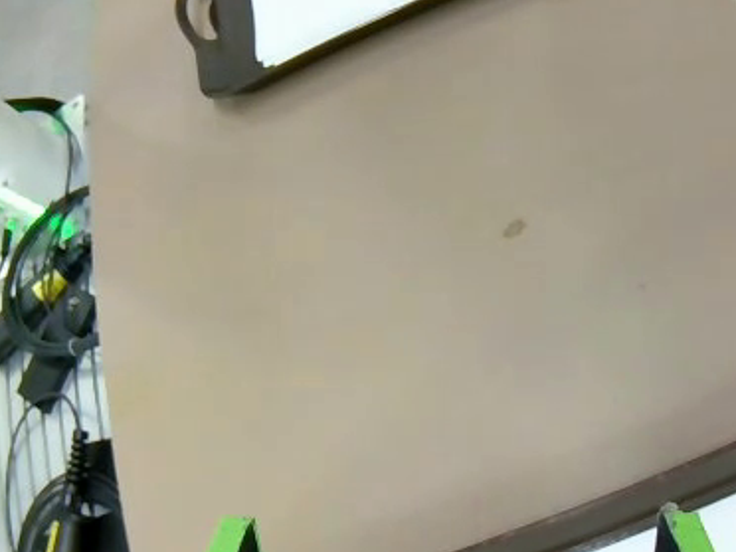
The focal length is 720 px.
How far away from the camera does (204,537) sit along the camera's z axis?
1.458 ft

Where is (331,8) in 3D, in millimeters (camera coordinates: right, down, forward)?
(-33, -218, 564)

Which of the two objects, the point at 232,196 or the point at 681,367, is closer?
the point at 681,367

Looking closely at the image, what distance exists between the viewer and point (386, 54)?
52.1 centimetres

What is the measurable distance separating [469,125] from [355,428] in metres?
0.211

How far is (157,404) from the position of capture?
499mm

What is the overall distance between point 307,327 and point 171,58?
1.049ft

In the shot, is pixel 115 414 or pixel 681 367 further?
pixel 115 414

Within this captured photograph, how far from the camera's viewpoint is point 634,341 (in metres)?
0.380

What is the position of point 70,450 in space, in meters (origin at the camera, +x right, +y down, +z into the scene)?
(-0.270, 0.152, 0.599)

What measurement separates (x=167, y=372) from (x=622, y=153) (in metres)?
0.344

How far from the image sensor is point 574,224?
0.417m

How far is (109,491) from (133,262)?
8.01 inches

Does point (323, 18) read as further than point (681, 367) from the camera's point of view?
Yes

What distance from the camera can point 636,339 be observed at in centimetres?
38.1

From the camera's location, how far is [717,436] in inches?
13.48

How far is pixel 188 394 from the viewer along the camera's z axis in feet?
1.613

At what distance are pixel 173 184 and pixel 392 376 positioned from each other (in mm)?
257

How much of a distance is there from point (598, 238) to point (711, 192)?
0.240 ft

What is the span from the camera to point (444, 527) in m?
0.391

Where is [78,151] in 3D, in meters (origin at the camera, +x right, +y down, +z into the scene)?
(-0.343, -0.149, 0.800)
